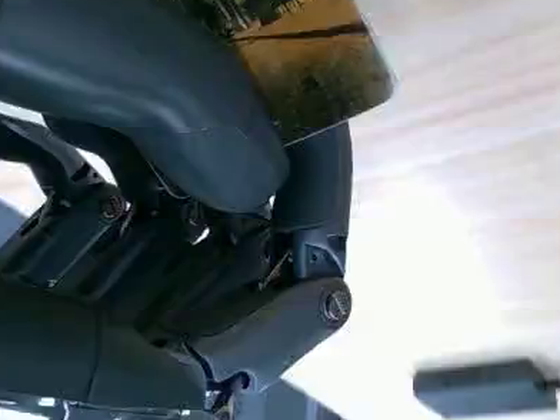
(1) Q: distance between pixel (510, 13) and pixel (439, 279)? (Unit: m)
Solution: 0.151 metres
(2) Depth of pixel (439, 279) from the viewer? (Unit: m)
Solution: 0.264 metres
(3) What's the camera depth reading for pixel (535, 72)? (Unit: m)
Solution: 0.148 metres
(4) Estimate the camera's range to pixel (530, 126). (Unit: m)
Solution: 0.167 metres
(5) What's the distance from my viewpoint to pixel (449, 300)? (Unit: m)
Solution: 0.285 metres
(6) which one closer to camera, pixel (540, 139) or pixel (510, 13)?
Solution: Pixel (510, 13)
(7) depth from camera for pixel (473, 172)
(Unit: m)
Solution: 0.189 metres
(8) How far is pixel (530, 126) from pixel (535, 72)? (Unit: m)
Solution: 0.023 metres
